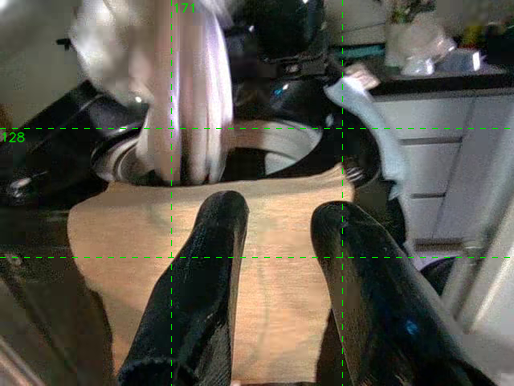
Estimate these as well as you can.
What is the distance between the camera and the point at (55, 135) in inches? Estimated at 22 inches.
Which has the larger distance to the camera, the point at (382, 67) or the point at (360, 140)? The point at (382, 67), it's more distant.
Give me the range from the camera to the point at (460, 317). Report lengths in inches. Depth: 16 inches.
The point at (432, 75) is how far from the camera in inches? It's about 38 inches away.
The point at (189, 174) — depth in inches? Estimated at 19 inches.
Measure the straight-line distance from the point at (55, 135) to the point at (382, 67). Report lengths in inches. They're about 39 inches apart.
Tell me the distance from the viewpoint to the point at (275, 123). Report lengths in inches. It's 32 inches away.
